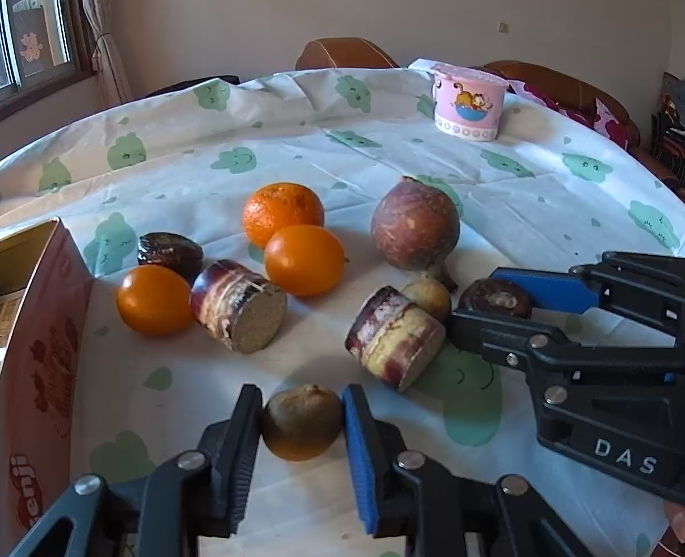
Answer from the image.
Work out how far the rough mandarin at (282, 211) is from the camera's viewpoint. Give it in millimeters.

179 mm.

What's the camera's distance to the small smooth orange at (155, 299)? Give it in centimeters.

13.7 cm.

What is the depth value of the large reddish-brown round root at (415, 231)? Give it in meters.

0.162 m.

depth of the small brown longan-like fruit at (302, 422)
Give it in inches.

3.9 in.

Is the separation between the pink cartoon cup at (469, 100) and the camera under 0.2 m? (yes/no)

No.

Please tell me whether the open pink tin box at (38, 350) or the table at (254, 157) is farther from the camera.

The table.

